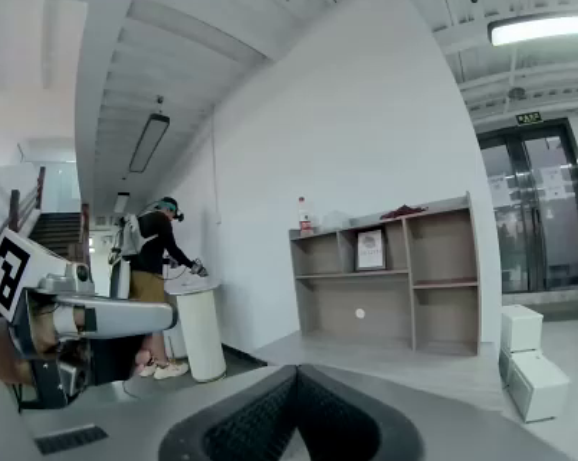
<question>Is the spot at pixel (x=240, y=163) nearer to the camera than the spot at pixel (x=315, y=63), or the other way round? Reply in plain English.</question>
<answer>That's the spot at pixel (x=315, y=63).</answer>
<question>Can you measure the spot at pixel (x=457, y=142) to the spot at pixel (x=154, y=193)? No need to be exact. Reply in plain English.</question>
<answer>461 centimetres</answer>
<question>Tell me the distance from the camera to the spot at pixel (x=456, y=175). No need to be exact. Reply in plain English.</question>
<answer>Depth: 77 centimetres.</answer>
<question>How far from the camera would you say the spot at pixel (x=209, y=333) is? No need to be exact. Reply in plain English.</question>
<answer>Close to 153 centimetres.</answer>
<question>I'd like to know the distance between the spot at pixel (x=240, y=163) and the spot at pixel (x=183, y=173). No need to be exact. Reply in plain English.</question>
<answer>About 142 centimetres.</answer>
